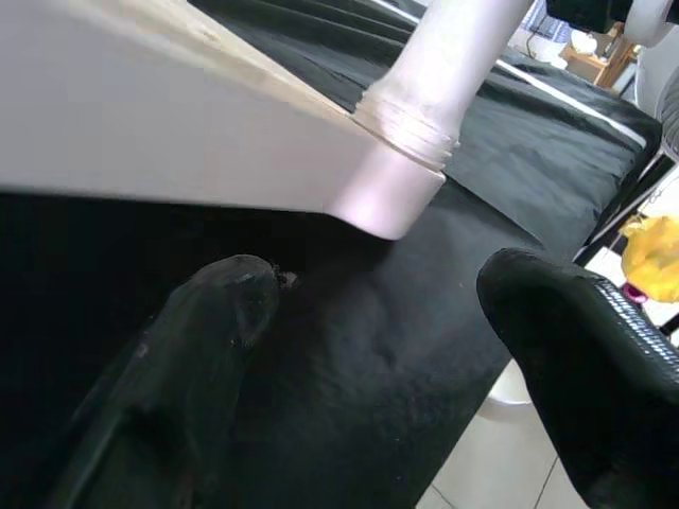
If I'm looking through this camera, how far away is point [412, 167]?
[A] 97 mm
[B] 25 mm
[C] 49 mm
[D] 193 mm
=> D
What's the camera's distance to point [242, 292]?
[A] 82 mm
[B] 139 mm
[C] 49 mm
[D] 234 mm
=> A
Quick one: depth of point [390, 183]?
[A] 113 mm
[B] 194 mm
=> B
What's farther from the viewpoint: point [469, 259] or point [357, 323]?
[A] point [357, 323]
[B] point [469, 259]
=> B
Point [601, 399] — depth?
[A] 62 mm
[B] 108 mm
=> A
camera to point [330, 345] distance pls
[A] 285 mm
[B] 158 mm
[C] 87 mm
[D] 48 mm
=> B
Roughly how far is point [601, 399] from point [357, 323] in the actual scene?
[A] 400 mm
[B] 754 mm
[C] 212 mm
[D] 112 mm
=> D
